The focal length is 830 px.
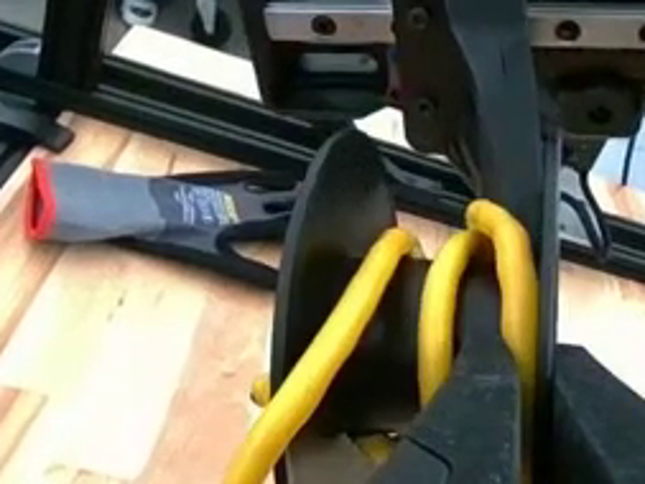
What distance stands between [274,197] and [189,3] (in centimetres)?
210.5

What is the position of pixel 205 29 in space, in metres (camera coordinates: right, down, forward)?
(-0.332, -0.623, 2.488)

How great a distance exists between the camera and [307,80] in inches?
9.02

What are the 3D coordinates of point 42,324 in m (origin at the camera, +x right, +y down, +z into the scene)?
(-0.147, 0.044, 0.469)

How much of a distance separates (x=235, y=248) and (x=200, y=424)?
151 mm

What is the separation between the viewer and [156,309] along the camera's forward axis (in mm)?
504

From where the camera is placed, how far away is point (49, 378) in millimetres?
442

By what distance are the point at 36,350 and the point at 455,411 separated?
0.408m

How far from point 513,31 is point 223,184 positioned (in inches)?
17.77

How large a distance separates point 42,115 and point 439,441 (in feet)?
1.952

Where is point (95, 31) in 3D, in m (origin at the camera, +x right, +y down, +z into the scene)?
(-0.157, -0.149, 0.613)

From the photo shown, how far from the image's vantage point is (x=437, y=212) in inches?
26.31

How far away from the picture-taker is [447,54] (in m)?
0.182

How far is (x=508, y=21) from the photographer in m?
0.171

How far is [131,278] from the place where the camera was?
0.518 meters

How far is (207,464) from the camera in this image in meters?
0.423

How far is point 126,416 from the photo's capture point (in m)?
0.435
